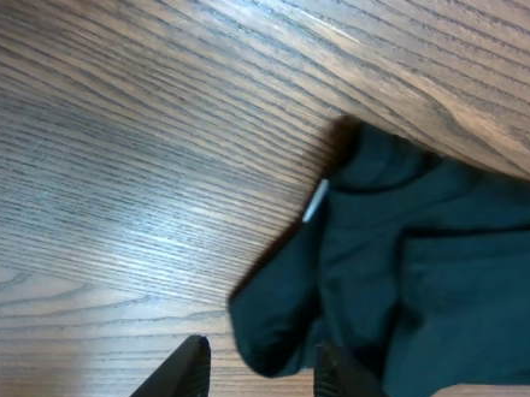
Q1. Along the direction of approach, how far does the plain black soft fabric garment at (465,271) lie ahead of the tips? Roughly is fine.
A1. 14 cm.

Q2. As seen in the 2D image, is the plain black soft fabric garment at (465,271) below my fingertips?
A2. No.

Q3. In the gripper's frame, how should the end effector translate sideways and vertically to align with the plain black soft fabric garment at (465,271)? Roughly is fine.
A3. Right: 13 cm and down: 7 cm.

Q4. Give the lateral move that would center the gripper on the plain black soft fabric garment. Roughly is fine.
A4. Right: 13 cm.

